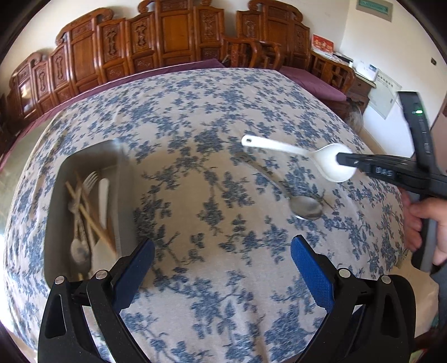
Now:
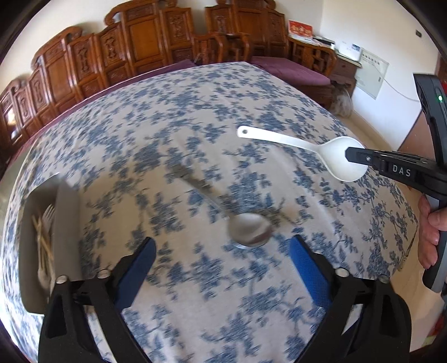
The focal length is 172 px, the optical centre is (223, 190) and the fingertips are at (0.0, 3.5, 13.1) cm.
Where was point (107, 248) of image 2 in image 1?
[173, 218]
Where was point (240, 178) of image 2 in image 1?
[293, 169]
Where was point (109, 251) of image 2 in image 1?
[176, 221]
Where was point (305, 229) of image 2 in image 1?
[340, 213]
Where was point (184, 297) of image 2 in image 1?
[257, 262]
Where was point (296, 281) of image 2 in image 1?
[337, 250]
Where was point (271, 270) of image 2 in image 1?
[321, 240]
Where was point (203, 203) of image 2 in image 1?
[268, 184]
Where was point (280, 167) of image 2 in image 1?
[319, 166]
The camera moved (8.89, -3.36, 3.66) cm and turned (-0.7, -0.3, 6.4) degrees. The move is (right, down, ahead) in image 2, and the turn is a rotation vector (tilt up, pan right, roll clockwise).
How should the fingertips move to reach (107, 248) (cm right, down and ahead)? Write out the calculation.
In image 1: (173, 218)
Lens distortion: too large to triangulate
Depth ≈ 17.1 cm
Right of the camera ≈ -14.6 cm
Down from the camera ≈ 7.3 cm
From the fingertips = (right, down, depth) - fingertips = (-14.6, 7.3, 17.1) - (0.0, 3.5, 13.1) = (-14.6, 3.8, 4.0) cm
If I closed now, would that point be between the fingertips? no
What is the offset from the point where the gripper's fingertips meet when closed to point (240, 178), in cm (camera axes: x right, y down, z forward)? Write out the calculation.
In image 1: (293, 169)
Lens distortion: too large to triangulate
Depth ≈ 22.8 cm
Right of the camera = (x - centre x) * depth / focal length = (240 - 223) * 22.8 / 172 = 2.3 cm
Down from the camera = (y - centre y) * depth / focal length = (178 - 190) * 22.8 / 172 = -1.6 cm
From the fingertips = (right, down, depth) - fingertips = (2.3, -1.6, 22.8) - (0.0, 3.5, 13.1) = (2.3, -5.1, 9.7) cm
If I closed now, would that point be between the fingertips? no
